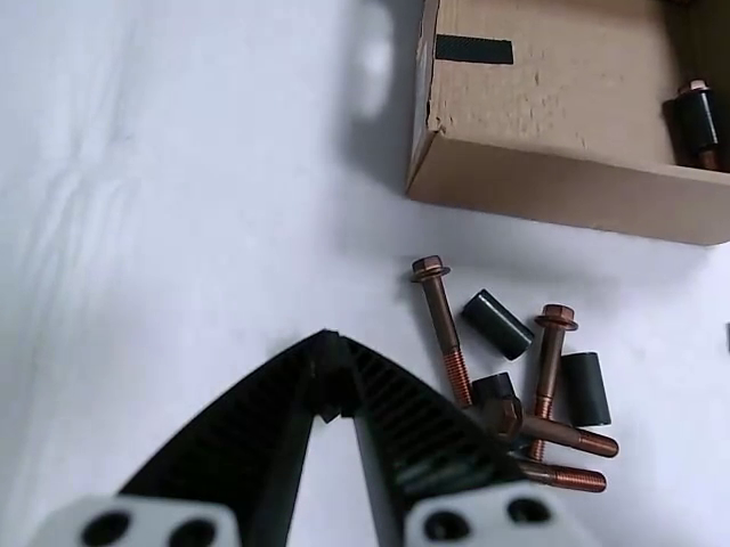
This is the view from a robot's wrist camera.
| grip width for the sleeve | 1.8 cm |
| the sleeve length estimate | 3.5 cm |
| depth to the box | 23.9 cm |
